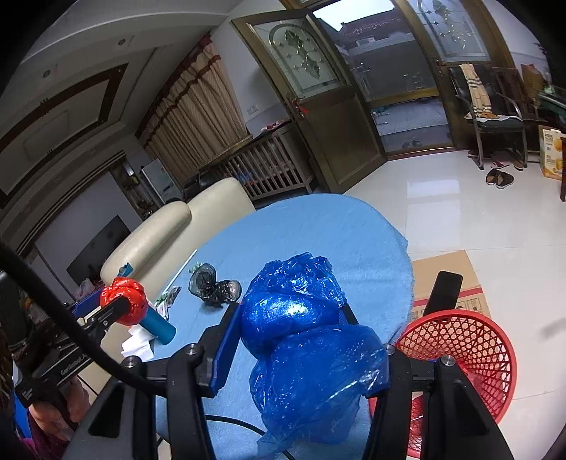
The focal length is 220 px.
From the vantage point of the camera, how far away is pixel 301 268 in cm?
12.6

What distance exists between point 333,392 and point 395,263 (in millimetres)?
344

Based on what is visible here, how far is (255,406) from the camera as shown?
26.2 centimetres

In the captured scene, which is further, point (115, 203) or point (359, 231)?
point (115, 203)

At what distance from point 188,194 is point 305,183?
2.540 meters

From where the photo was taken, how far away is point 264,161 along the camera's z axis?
88.80 inches

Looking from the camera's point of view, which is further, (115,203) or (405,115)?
(115,203)

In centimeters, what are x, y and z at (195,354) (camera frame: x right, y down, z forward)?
(-3.7, 4.3, 7.6)

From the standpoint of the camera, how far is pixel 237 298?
0.505 m

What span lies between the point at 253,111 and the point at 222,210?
2.201m

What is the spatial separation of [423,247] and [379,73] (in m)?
2.061

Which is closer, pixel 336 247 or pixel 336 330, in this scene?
pixel 336 330

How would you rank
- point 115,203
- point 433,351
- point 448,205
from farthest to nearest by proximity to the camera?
point 115,203, point 448,205, point 433,351

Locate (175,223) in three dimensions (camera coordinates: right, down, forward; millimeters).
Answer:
(-501, -120, 899)

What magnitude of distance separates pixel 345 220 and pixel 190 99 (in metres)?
3.481

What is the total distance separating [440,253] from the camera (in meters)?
1.000

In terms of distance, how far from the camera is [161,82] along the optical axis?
95.35 inches

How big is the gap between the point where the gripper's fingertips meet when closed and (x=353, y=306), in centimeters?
23.8

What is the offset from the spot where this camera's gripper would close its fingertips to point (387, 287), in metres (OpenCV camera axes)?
(0.166, 0.026, 0.199)

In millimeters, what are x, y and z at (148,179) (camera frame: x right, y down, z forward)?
(-2835, -1437, 3687)

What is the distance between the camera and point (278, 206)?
84.5 cm

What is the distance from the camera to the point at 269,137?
2.013 metres

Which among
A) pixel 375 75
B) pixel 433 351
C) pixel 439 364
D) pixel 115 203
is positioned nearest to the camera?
pixel 439 364

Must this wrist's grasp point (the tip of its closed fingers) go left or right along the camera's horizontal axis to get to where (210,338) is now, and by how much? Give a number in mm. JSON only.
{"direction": "left", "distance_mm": 36}

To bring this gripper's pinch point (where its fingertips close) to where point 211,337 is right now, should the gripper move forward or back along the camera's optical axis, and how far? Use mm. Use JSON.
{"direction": "back", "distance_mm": 38}

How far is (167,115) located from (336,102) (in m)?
3.050

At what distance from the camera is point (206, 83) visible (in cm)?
231.9
